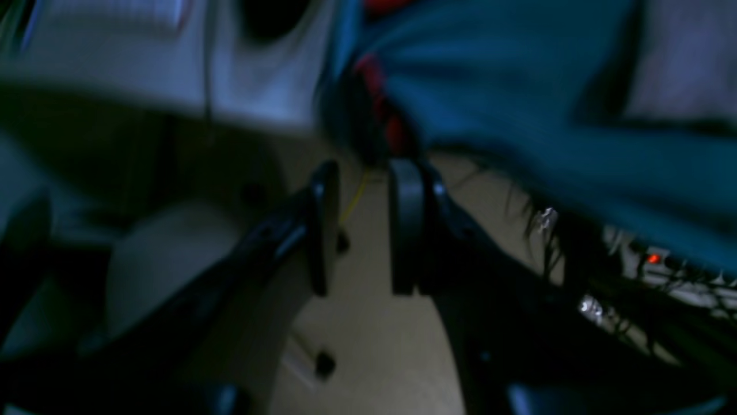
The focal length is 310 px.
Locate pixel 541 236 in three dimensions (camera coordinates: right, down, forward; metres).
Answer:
(0.467, 0.070, 0.875)

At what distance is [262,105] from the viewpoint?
0.880 feet

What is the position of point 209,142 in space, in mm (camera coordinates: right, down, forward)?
(-567, -234, 1073)

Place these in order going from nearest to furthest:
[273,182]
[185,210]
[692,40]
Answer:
[692,40] < [185,210] < [273,182]

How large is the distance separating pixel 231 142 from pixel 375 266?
63.8 centimetres

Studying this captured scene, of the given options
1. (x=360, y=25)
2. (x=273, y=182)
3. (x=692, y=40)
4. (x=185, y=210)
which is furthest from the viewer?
(x=273, y=182)

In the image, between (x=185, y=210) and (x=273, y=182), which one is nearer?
(x=185, y=210)

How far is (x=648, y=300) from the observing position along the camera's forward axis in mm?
464

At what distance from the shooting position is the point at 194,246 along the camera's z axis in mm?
664

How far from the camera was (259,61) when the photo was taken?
0.267 m

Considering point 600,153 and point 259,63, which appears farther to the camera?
point 259,63

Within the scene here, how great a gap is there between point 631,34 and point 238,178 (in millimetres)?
1065

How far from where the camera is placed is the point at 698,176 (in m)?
0.160

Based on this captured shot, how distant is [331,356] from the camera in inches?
43.02

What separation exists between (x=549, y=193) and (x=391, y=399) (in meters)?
1.033

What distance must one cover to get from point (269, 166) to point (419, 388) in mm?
854

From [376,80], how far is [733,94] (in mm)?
195

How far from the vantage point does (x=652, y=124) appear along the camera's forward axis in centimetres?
16.7

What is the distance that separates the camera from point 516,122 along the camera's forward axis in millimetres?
192

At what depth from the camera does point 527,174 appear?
7.41 inches

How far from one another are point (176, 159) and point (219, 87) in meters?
1.010

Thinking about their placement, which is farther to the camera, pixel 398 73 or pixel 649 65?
pixel 398 73

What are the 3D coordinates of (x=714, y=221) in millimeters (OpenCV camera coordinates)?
(180, 5, 162)
